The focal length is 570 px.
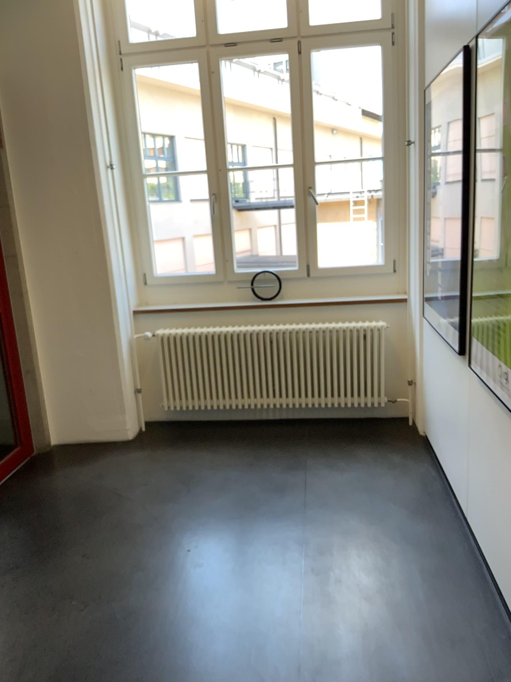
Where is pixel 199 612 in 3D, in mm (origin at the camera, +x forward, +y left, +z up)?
(2250, 217, -1103)

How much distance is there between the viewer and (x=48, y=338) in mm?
3885

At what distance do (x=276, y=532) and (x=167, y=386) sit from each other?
1679 millimetres

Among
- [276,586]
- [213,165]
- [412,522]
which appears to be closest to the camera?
[276,586]

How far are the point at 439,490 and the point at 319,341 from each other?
1.31 meters

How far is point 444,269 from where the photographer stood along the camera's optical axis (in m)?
2.84

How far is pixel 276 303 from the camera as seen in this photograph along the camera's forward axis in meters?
4.12

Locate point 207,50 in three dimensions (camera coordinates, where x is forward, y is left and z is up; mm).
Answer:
(3863, 318, 1919)

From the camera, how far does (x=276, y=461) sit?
3.56 metres

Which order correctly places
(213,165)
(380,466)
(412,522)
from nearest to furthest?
(412,522)
(380,466)
(213,165)

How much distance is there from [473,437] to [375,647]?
0.95 metres

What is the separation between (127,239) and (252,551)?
2448 mm

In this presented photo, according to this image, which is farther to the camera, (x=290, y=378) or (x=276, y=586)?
(x=290, y=378)

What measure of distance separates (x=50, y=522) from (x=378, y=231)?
283 cm

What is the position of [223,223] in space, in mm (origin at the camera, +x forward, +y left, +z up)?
(4141, 224, 798)

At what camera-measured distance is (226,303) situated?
415 cm

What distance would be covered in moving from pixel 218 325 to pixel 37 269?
129cm

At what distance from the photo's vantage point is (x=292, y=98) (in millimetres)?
3918

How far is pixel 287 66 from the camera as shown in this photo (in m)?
3.88

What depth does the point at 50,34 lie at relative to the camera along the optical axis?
346 cm

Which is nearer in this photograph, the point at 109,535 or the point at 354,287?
the point at 109,535

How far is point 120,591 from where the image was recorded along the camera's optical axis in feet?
7.89

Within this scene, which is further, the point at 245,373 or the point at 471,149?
the point at 245,373
